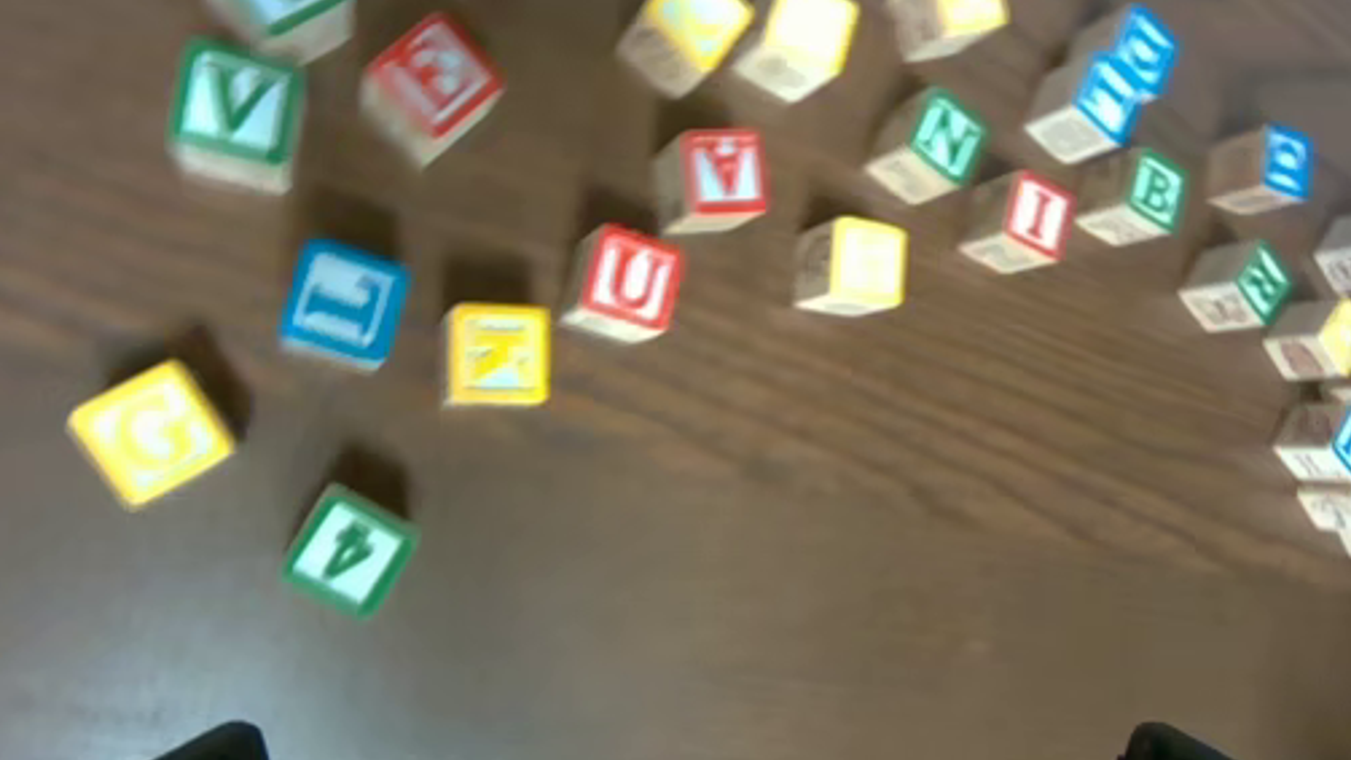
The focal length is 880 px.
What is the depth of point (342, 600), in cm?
26.0
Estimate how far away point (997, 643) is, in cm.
39.2
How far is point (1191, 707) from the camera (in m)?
0.44
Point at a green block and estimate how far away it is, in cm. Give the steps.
Position in the image: (353, 546)
Opposite edges: (322, 602), (375, 509)
Apparent span = √((375 - 322)² + (602 - 509)²) = 107 px
Physical span ≈ 3.1 cm
Distance from the camera = focal length × physical span / apparent span = 880 × 3.1 / 107 = 25.5 cm
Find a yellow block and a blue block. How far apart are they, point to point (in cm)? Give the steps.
Yellow block: at (498, 331), depth ≈ 27.5 cm
Blue block: at (347, 286), depth ≈ 25.8 cm
Offset in the image plane ≈ 4.3 cm
Depth offset = 27.5 - 25.8 = 1.7 cm
Straight-line distance = √(offset in the image plane² + depth offset²) = √(4.3² + 1.7²) = 4.6 cm
